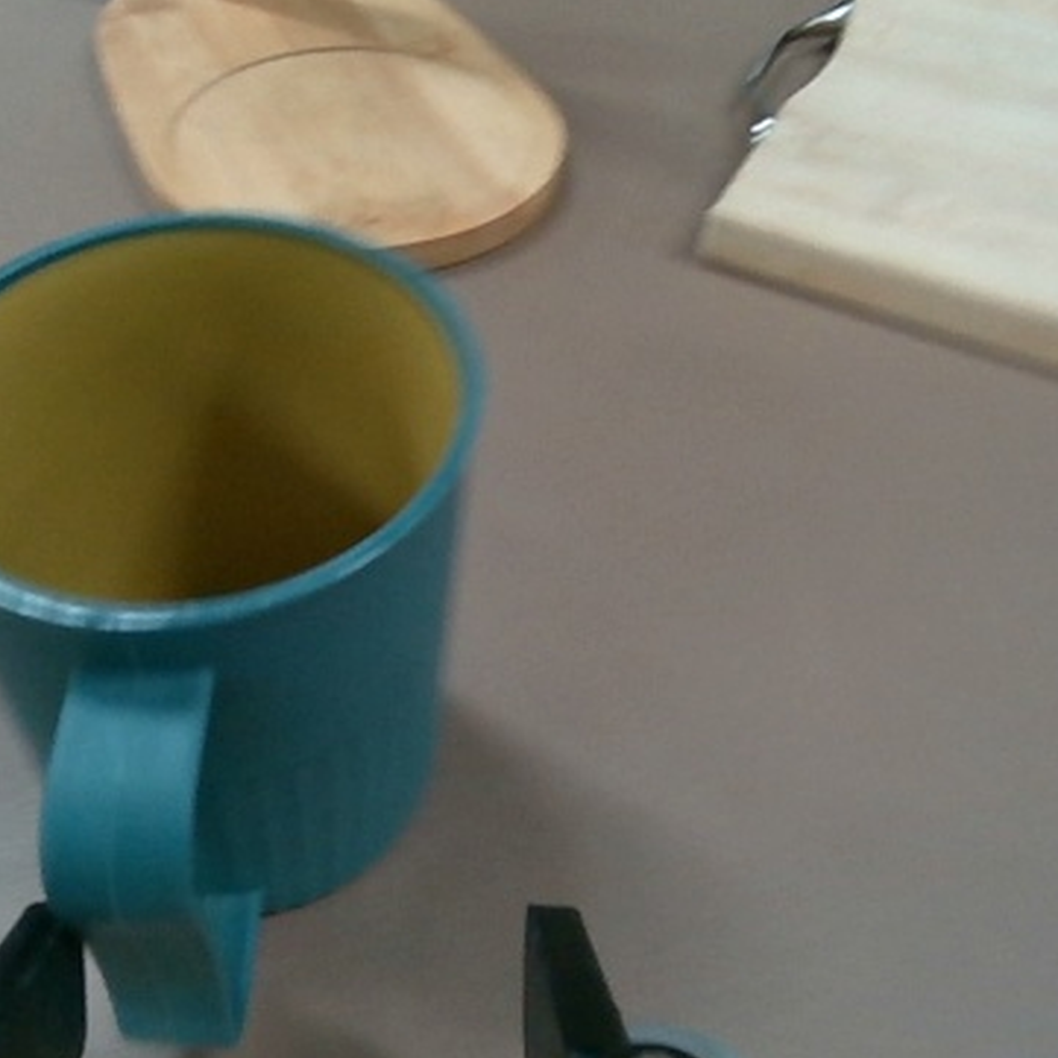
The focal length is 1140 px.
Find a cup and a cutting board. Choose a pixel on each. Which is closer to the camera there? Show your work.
Cup: pixel (177, 441), depth ≈ 20.7 cm
Cutting board: pixel (945, 189), depth ≈ 33.6 cm
Comparison: 20.7 < 33.6
Closer to the camera: cup
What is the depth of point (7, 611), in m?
0.133
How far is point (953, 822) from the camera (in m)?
0.220
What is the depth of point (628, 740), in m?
0.232
